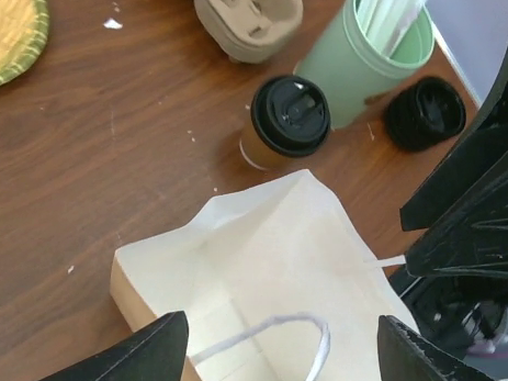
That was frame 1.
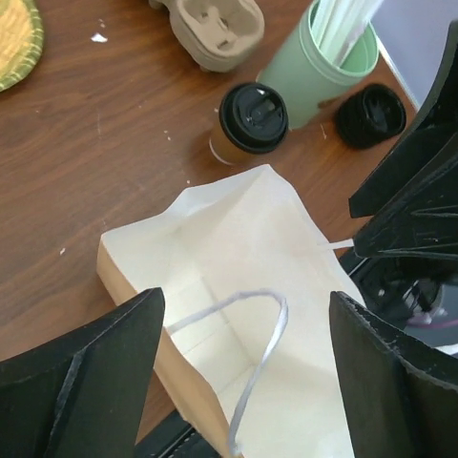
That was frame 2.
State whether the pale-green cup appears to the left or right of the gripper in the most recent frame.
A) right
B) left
A
